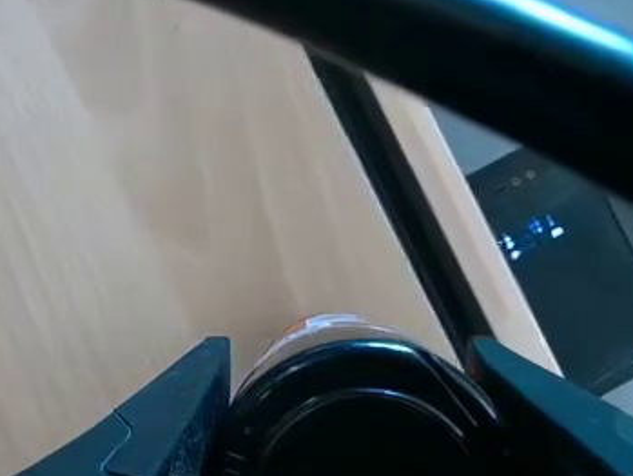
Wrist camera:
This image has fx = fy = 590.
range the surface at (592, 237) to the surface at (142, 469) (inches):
21.8
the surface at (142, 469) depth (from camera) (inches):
2.3
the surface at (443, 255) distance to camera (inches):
8.5
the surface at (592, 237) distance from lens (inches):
21.4
